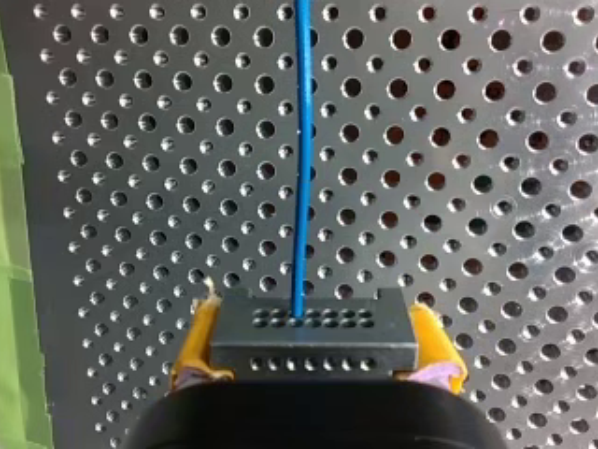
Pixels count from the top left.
further back: the surface at column 133, row 275 or the perforated table at column 512, row 186: The surface at column 133, row 275
the dark connector at column 316, row 348 → the perforated table at column 512, row 186 length: 17.8 centimetres
the surface at column 344, row 221 distance from lens: 27.6 centimetres
depth at the surface at column 169, row 72: 26.8 centimetres
the dark connector at column 316, row 348 depth estimate: 10.2 centimetres
farther from viewpoint the surface at column 501, row 21 vs the surface at column 271, row 345: The surface at column 501, row 21
distance from the surface at column 542, row 405 to the surface at column 271, row 345: 23.0 centimetres
farther from viewpoint the surface at column 434, row 30 vs the surface at column 542, row 405: The surface at column 542, row 405
